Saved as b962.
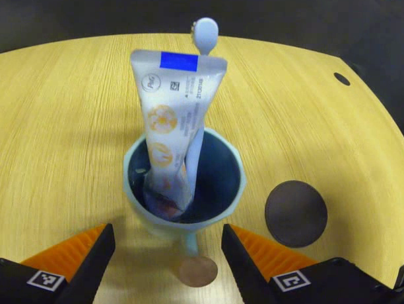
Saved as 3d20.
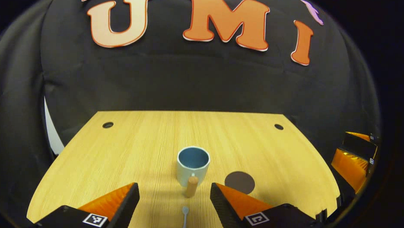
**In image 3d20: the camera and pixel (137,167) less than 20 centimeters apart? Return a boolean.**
false

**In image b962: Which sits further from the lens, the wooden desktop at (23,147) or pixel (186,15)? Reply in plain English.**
Between pixel (186,15) and the wooden desktop at (23,147), the greater distance from the camera belongs to pixel (186,15).

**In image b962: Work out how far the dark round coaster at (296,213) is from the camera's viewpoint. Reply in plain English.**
Along the camera's viewing axis, the dark round coaster at (296,213) is 23.9 centimeters out.

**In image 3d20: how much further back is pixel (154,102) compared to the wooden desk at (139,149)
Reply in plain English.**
Measured from the camera, pixel (154,102) sits behind the wooden desk at (139,149) by 17.0 centimeters.

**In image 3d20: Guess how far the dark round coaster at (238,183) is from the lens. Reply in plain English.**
The dark round coaster at (238,183) sits 28.6 centimeters from the camera.

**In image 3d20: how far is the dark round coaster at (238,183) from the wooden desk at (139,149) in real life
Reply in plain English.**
Measured point to point, the wooden desk at (139,149) and the dark round coaster at (238,183) are 28.9 centimeters apart.

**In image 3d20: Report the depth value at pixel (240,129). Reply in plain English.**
Relative to the camera, pixel (240,129) sits at a depth of 49.6 centimeters.

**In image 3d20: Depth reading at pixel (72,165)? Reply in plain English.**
The distance from the camera to pixel (72,165) is 22.7 centimeters.

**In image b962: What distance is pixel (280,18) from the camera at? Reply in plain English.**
Pixel (280,18) has a depth from the camera of 40.8 centimeters.

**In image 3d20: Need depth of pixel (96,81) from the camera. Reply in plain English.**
The z-distance from the camera to pixel (96,81) is 42.0 centimeters.

